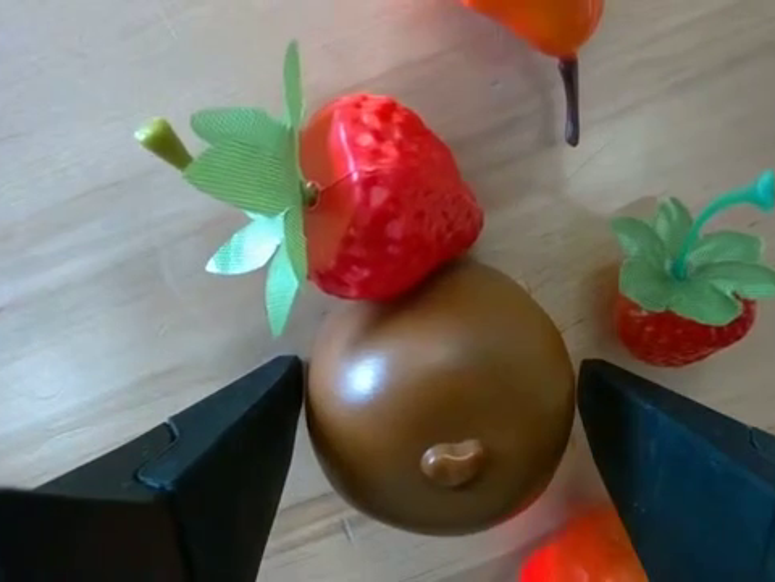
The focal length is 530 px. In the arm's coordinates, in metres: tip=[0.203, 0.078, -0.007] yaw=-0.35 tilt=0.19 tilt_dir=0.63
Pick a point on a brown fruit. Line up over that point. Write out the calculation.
Brown fruit: at (441, 380)
Where the gripper would land: (437, 386)
Gap right in the image ~ -0.004 m
Gap up in the image ~ 0.010 m
Image right, in the arm's axes = (cos(yaw), sin(yaw)) = (cos(-0.35), sin(-0.35)) = (0.939, -0.343)
Image up, in the arm's axes = (-sin(yaw), cos(yaw)) = (0.343, 0.939)
Move = gap right * image right + gap up * image up = -0.004 * (0.939, -0.343) + 0.010 * (0.343, 0.939) = (0.000, 0.011) m
Target = tip + move = (0.203, 0.078) + (0.000, 0.011) = (0.203, 0.089) m
Length of the move = sqrt(0.000**2 + 0.011**2) = 0.011 m
Already lined up (within 0.02 m)? 0.011 < 0.02, so yes
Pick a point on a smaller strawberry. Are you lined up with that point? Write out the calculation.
Smaller strawberry: at (696, 277)
Where the gripper would land: (437, 386)
Gap right in the image ~ 0.041 m
Gap up in the image ~ 0.026 m
Image right, in the arm's axes = (cos(yaw), sin(yaw)) = (cos(-0.35), sin(-0.35)) = (0.939, -0.343)
Image up, in the arm's axes = (-sin(yaw), cos(yaw)) = (0.343, 0.939)
Move = gap right * image right + gap up * image up = 0.041 * (0.939, -0.343) + 0.026 * (0.343, 0.939) = (0.047, 0.010) m
Target = tip + move = (0.203, 0.078) + (0.047, 0.010) = (0.250, 0.088) m
Length of the move = sqrt(0.047**2 + 0.010**2) = 0.048 m
Lined up (within 0.02 m)? 0.048 >= 0.02, so no
